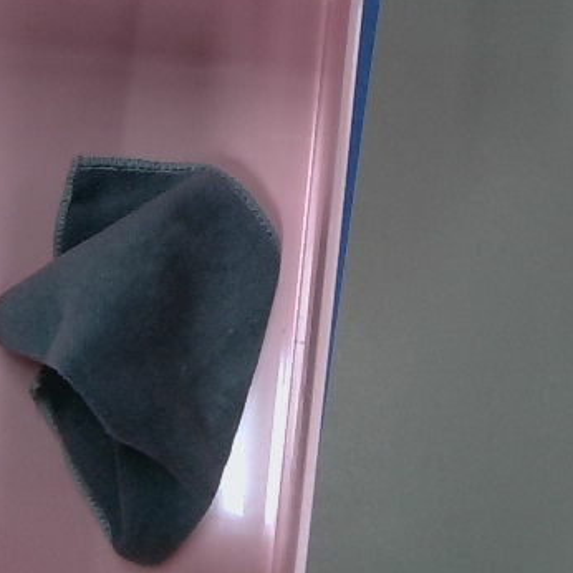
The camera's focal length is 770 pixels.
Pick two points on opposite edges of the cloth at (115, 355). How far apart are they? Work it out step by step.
Actual size ≈ 16.0 cm
Endpoints: (77, 479), (176, 165)
Size in pixels = √((176 - 77)² + (479 - 165)²) = 329 px
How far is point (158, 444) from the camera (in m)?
0.329
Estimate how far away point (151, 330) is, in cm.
32.4
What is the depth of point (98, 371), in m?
0.305
